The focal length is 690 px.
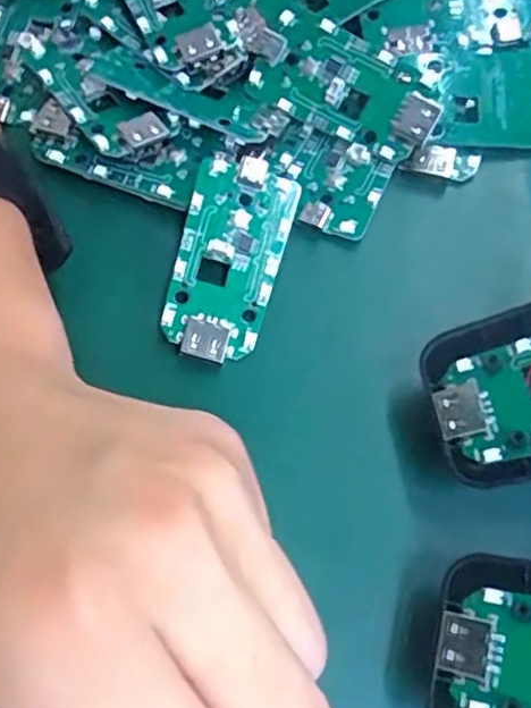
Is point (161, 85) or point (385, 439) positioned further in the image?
point (161, 85)

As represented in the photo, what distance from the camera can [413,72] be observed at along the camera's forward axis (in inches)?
8.75

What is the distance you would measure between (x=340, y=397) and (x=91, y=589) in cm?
11.3

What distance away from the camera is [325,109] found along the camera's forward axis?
0.747 ft

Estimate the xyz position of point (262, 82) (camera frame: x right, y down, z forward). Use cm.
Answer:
(-0.1, -9.1, 23.1)

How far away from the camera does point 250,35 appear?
9.12 inches

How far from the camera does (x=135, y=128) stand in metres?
0.214

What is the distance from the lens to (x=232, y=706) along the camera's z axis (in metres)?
0.120

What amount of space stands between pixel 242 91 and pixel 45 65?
0.067 m

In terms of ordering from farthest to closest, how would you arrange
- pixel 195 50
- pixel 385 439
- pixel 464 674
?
pixel 195 50 > pixel 385 439 > pixel 464 674

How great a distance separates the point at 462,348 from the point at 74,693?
12.6cm

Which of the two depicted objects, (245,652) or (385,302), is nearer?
(245,652)

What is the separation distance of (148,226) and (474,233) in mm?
106

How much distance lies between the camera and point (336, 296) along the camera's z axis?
0.216 m

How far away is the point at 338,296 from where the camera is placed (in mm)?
216

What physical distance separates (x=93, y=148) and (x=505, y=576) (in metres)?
0.174

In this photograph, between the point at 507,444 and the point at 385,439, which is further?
the point at 385,439

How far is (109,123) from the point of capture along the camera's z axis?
22.0 centimetres

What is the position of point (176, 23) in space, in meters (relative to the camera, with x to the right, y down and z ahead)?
(-0.030, -0.110, 0.231)

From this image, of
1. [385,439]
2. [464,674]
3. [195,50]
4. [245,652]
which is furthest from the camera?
[195,50]

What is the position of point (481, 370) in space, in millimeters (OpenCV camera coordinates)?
(58, 4, 184)

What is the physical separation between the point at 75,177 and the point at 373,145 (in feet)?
0.320

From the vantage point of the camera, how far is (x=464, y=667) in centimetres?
15.9
